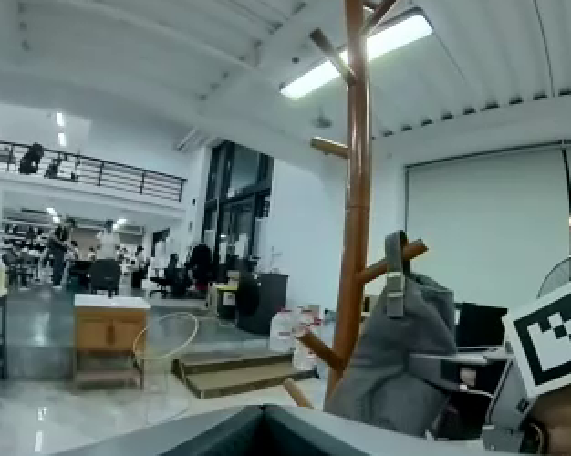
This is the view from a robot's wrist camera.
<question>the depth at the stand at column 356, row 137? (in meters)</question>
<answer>0.394</answer>
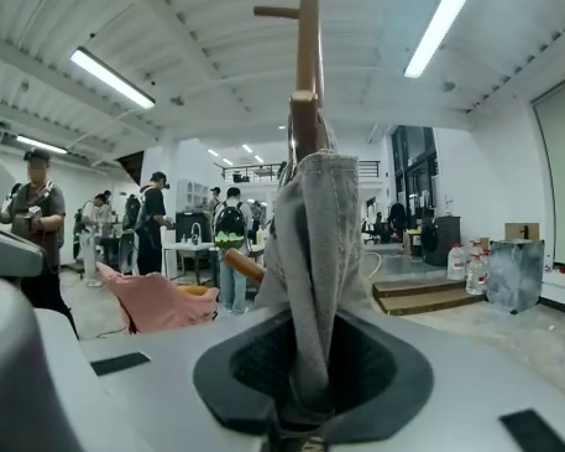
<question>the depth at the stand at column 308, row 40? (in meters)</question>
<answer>0.169</answer>
